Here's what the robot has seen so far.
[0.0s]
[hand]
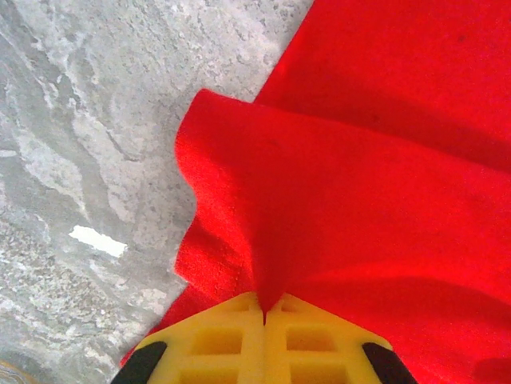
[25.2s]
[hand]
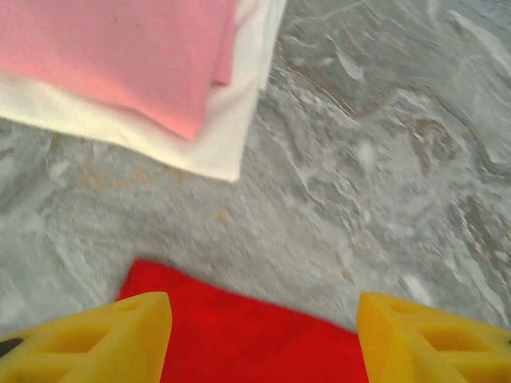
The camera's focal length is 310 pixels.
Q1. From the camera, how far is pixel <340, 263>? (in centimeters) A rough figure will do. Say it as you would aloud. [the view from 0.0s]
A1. Twelve centimetres.

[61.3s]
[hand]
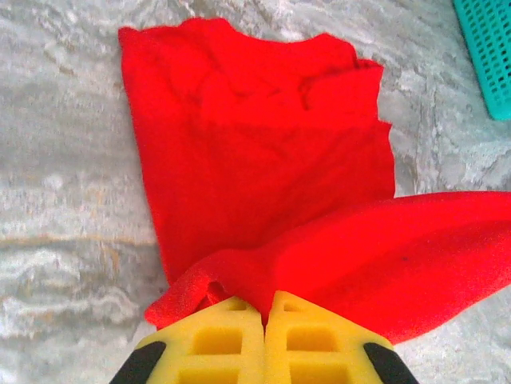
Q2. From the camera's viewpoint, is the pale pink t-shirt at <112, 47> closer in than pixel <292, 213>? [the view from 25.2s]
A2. Yes.

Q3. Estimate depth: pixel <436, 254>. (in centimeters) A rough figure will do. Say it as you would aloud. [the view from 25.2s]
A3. Twenty-five centimetres.

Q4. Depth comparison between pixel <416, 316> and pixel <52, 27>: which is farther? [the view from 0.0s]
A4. Pixel <416, 316>.

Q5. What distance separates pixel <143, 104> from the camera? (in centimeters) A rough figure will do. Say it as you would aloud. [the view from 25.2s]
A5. Sixteen centimetres.

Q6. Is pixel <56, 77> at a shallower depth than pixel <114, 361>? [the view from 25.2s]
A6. No.

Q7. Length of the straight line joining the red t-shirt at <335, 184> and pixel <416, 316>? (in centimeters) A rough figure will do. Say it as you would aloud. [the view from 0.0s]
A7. Seven centimetres.

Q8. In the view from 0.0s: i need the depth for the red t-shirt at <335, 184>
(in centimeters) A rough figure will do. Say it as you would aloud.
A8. Twelve centimetres.

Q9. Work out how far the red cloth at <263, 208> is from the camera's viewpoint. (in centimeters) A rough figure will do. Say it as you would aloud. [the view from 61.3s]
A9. Twenty-six centimetres.

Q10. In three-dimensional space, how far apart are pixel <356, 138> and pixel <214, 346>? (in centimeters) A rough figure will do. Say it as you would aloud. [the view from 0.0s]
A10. Nine centimetres.

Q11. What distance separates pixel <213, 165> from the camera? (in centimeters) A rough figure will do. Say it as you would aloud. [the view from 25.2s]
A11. Nineteen centimetres.

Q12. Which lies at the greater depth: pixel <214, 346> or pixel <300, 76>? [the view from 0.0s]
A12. Pixel <300, 76>.

